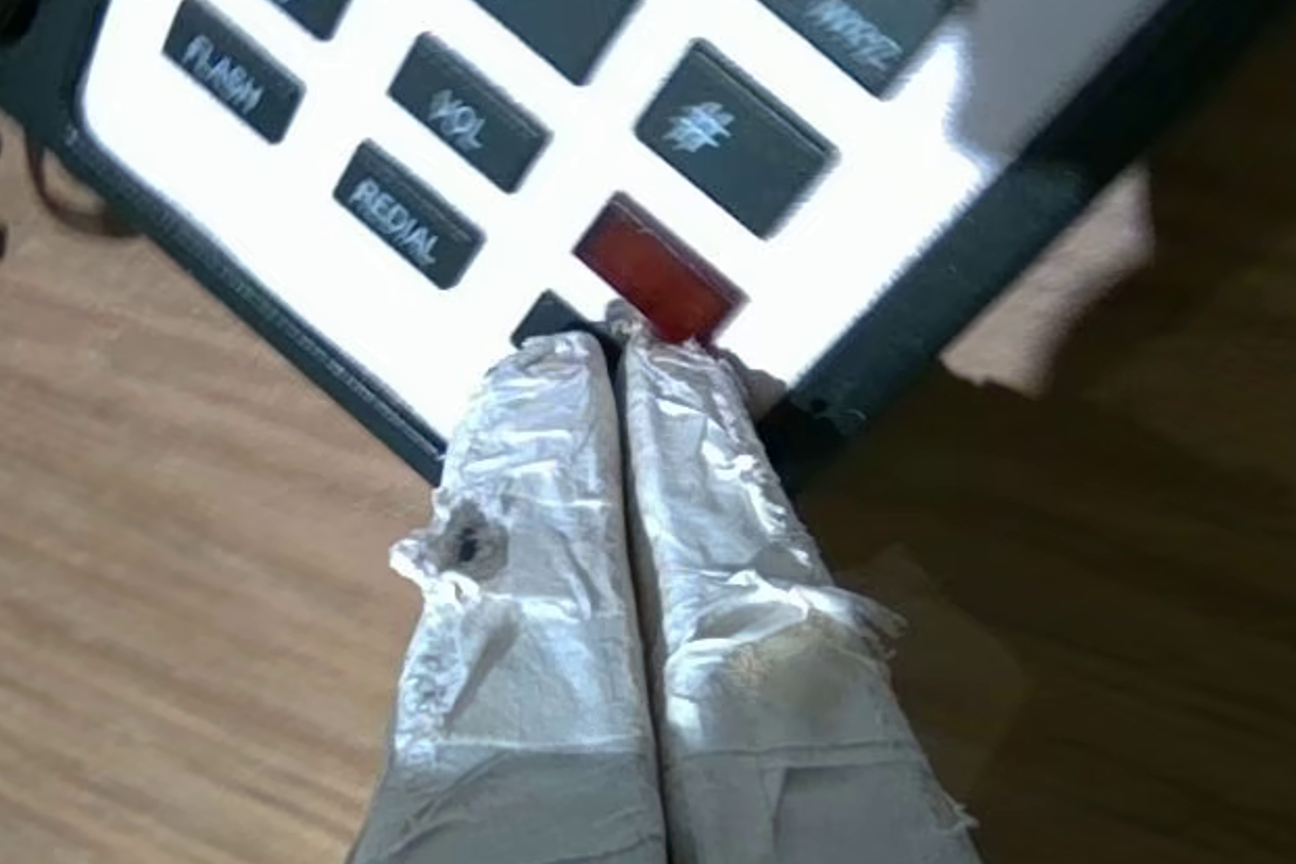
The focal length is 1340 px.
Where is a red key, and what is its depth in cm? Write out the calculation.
Position in the image: (656, 272)
Edges: (592, 225), (720, 331)
Span in pixels = sqrt((720 - 592)**2 + (331 - 225)**2) = 166 px
True span ~ 1.5 cm
Depth = focal length * true span / span in pixels = 1340 * 1.5 / 166 = 12.1 cm
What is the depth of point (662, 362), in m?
0.118
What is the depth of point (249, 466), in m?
0.189
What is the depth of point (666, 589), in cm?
10.0
